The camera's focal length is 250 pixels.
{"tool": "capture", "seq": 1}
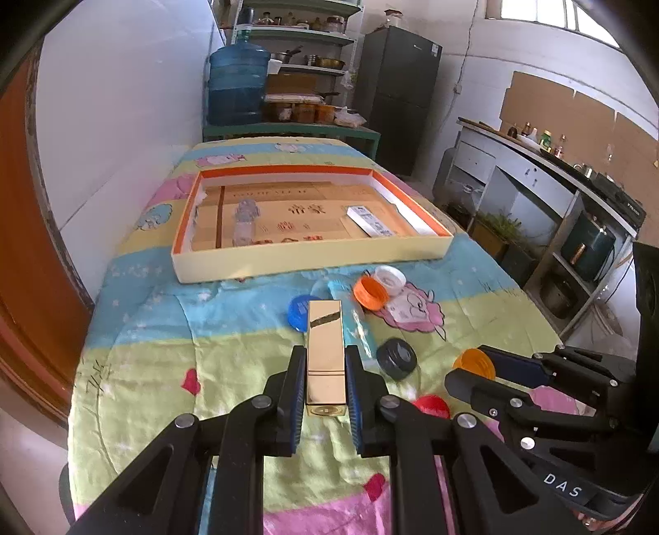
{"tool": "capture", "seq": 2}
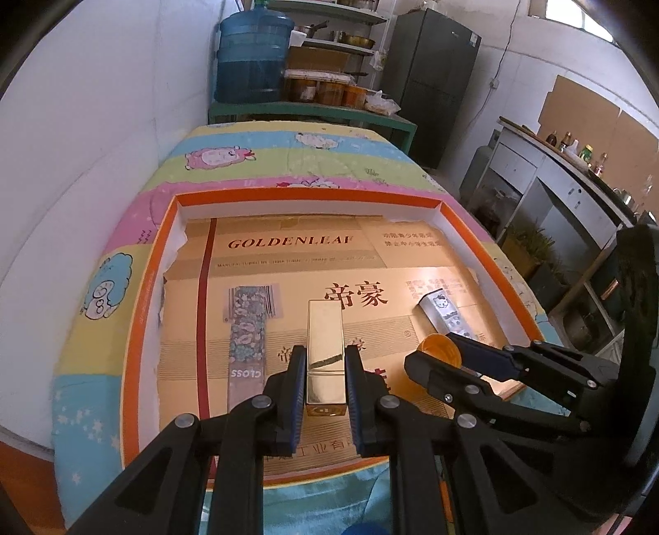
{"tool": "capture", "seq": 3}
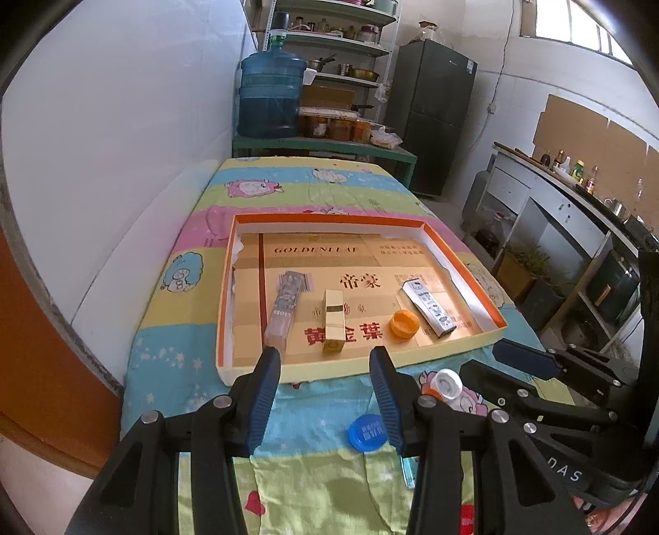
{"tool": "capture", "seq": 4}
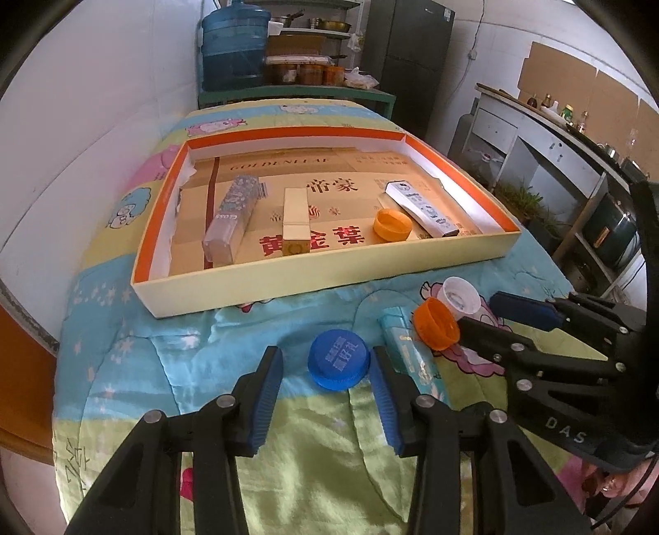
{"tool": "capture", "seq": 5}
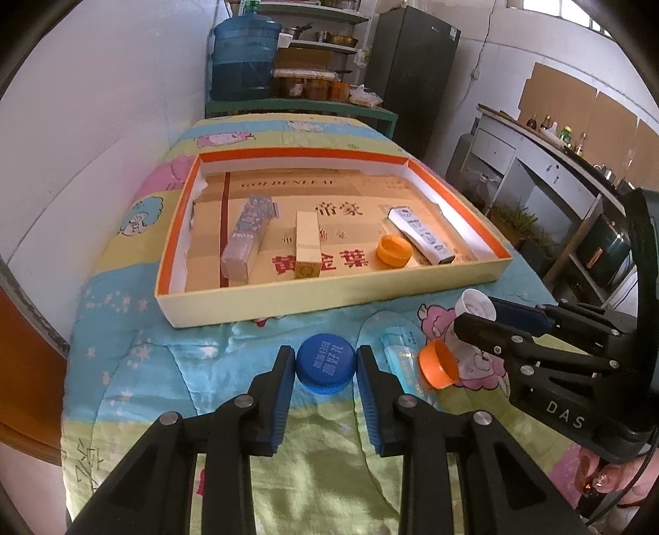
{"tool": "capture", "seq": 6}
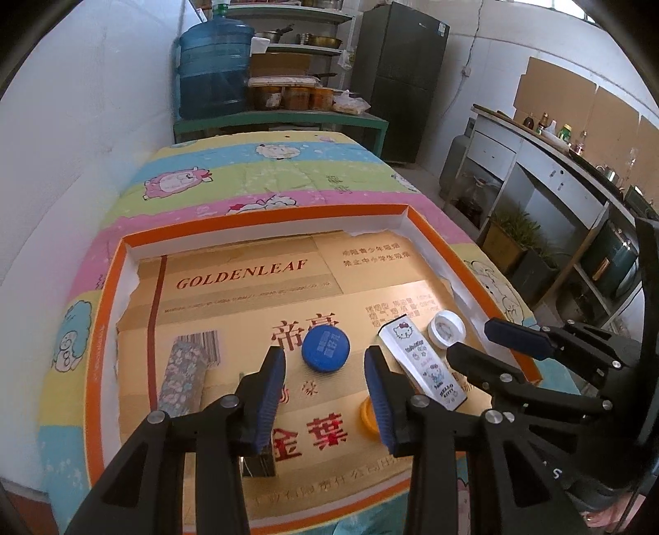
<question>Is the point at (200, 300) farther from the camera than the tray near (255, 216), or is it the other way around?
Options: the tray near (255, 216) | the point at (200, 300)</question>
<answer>the tray near (255, 216)</answer>
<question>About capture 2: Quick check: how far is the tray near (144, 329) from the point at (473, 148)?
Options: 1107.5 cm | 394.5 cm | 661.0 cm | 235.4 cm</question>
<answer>235.4 cm</answer>
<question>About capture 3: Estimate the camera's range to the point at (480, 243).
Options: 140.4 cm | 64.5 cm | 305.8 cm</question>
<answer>140.4 cm</answer>
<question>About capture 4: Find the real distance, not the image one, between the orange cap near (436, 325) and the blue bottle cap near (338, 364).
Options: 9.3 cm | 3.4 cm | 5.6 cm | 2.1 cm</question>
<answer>5.6 cm</answer>
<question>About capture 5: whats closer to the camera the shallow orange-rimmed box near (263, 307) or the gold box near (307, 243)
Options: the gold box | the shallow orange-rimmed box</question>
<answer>the shallow orange-rimmed box</answer>
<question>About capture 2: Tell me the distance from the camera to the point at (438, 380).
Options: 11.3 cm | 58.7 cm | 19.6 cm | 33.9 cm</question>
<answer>11.3 cm</answer>
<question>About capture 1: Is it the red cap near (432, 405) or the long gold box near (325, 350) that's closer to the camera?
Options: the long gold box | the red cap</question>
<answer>the long gold box</answer>
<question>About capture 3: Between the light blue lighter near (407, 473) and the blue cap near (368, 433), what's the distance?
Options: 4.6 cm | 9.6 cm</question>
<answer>4.6 cm</answer>
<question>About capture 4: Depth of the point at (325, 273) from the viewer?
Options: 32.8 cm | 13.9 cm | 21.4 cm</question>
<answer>13.9 cm</answer>
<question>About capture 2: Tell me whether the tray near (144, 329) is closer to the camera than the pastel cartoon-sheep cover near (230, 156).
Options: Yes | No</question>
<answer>Yes</answer>
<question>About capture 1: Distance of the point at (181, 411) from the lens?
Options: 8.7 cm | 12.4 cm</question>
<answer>12.4 cm</answer>
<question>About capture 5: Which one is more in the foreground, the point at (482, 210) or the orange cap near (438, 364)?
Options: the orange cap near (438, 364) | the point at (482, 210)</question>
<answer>the orange cap near (438, 364)</answer>
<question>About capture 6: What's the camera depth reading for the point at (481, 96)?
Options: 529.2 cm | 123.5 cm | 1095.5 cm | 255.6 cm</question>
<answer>123.5 cm</answer>
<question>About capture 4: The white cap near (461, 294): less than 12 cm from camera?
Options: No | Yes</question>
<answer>No</answer>
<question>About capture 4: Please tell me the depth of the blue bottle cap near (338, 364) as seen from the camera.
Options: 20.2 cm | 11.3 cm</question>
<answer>11.3 cm</answer>
